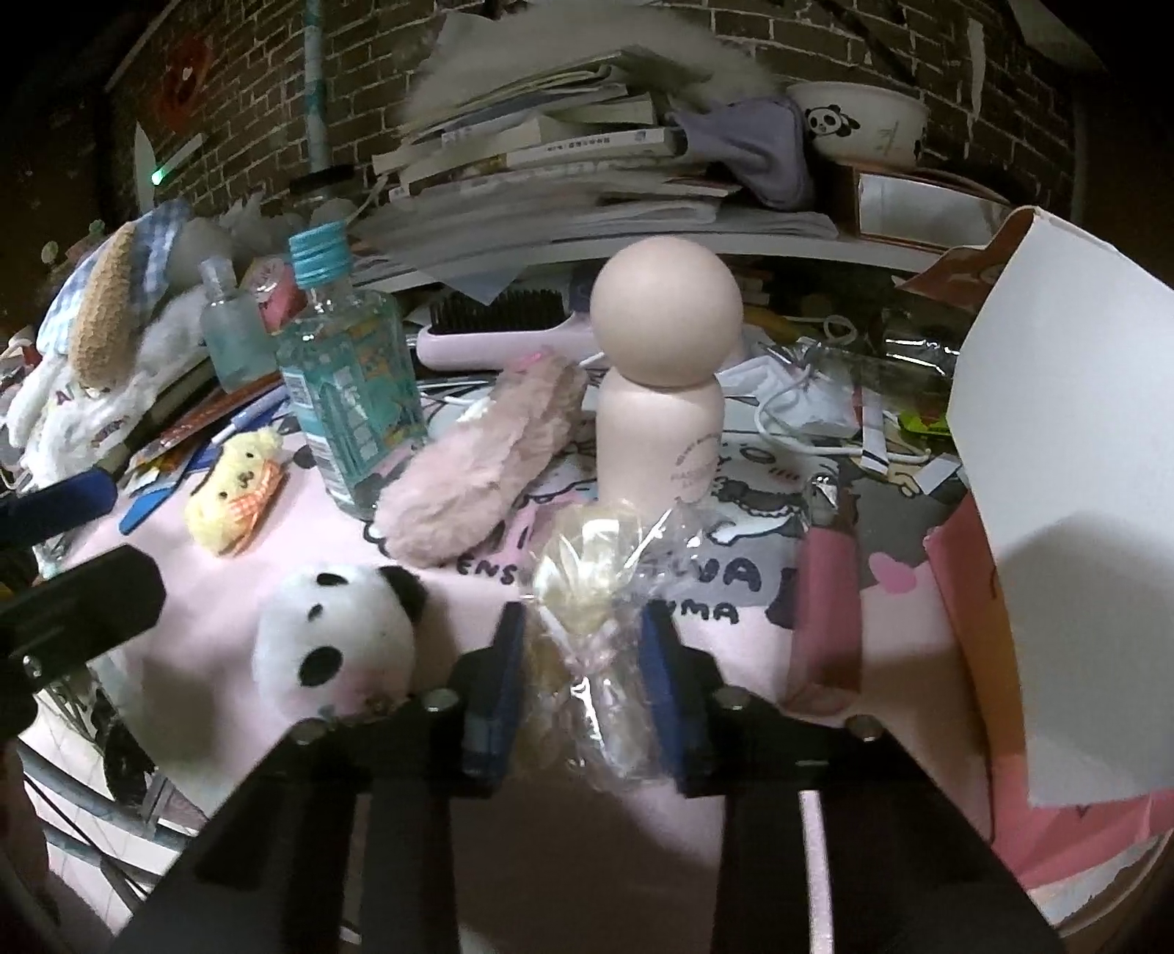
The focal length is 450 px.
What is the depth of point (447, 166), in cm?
28.7
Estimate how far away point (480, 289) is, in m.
0.24
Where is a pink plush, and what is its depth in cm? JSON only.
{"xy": [458, 488], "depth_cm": 12.5}
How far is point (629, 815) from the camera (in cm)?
9.1
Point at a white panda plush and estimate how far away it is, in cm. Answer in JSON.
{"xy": [336, 630], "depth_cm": 9.8}
